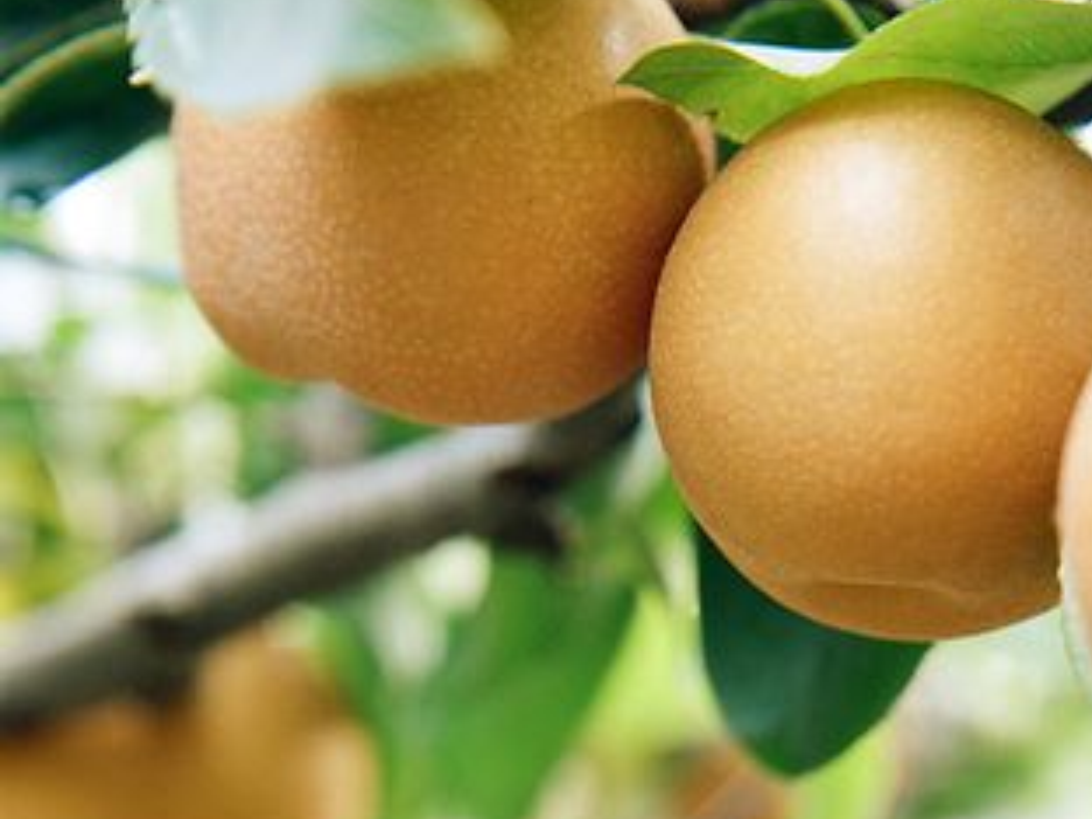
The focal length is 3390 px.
Question: Tell me if the golden brown pear near (890, 355) would slide into a 50 millimeters opening without touching the sides.
Answer: Nope.

